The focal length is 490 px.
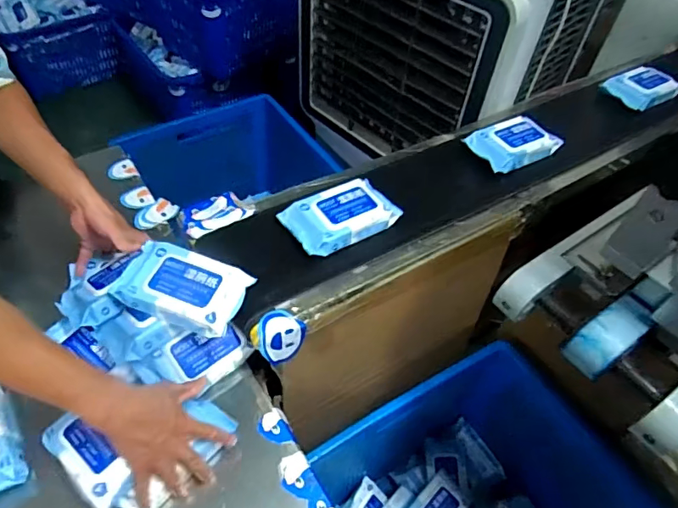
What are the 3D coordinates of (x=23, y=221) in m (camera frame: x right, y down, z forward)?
(-0.718, -0.074, 1.081)

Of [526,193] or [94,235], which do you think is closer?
[94,235]

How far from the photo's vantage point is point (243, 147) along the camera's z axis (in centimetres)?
166.0

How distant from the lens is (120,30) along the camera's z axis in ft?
7.141

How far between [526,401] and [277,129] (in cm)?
110.7

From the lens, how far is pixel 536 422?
1.146 metres

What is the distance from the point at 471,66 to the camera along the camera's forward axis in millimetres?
1120

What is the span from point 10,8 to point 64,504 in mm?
2230

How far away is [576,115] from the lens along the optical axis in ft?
4.449

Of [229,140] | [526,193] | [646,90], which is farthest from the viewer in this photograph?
[229,140]

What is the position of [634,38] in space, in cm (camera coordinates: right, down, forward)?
(98.0, -71.8, 166.4)

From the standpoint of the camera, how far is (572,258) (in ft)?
2.264

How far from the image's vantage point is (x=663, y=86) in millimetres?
1127

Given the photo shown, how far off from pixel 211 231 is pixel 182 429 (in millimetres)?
324

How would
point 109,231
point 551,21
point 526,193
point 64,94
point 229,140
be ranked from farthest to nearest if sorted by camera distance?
point 64,94 → point 229,140 → point 551,21 → point 526,193 → point 109,231

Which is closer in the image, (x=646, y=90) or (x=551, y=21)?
(x=551, y=21)

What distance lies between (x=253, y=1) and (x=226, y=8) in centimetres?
9.7

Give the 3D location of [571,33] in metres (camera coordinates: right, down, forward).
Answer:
(0.537, -0.512, 1.154)

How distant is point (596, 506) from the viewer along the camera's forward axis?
1.037 m

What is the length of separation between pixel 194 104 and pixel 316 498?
1.687 metres

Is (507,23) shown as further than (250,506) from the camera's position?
Yes

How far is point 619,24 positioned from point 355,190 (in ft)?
4.677

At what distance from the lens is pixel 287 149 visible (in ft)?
5.378
